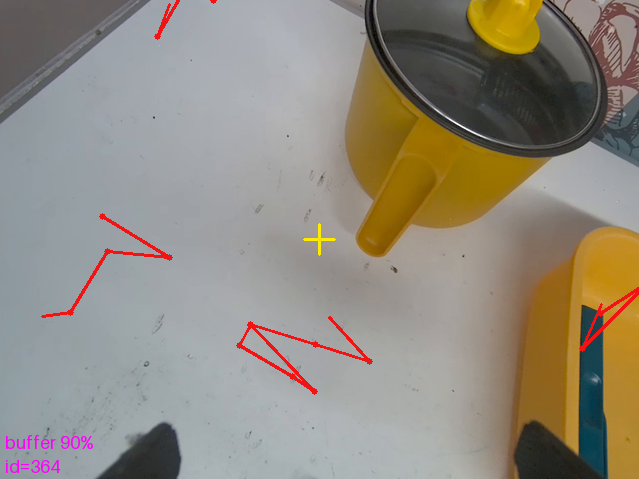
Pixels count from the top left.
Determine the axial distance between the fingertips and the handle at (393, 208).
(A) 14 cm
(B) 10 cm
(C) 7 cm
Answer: A
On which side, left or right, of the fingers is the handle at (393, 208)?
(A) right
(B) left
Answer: A
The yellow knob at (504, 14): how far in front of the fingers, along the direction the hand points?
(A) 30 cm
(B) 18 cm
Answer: B
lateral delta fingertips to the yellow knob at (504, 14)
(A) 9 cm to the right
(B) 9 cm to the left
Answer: A
